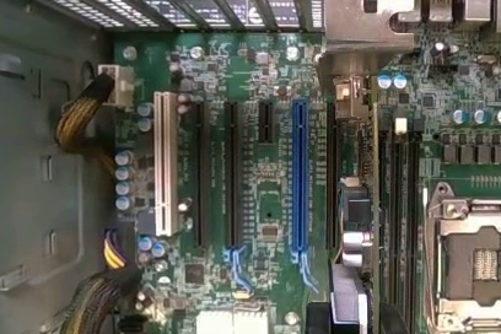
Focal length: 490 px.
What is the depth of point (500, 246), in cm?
29.8
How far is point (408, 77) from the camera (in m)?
0.292
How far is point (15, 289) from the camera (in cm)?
21.7
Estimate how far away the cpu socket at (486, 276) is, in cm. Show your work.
Physical span ≈ 8.3 cm
Edge pixels: (486, 198), (486, 330)
Span in the image = 330 - 198 = 132 px
Depth = focal length * physical span / span in the image = 490 * 8.3 / 132 = 30.8 cm
